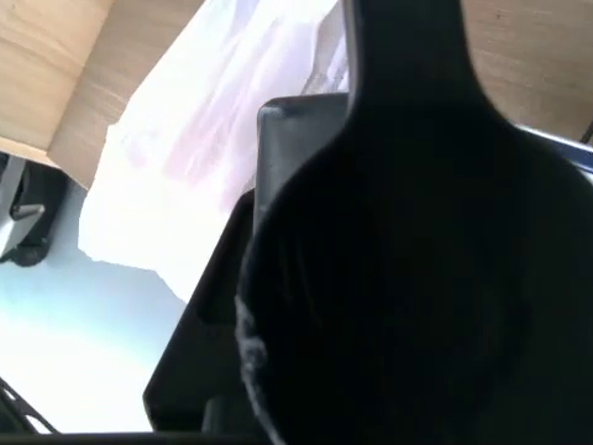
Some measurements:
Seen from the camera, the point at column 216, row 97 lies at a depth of 37.3 cm.
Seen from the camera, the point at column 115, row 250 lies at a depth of 33.2 cm.
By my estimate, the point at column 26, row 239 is 165.0 cm from the camera.
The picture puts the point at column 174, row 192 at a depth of 36.9 cm.
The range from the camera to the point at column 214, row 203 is 38.0 cm.
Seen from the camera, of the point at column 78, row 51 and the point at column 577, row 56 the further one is the point at column 78, row 51.
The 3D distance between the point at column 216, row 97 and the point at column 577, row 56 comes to 29.7 cm.
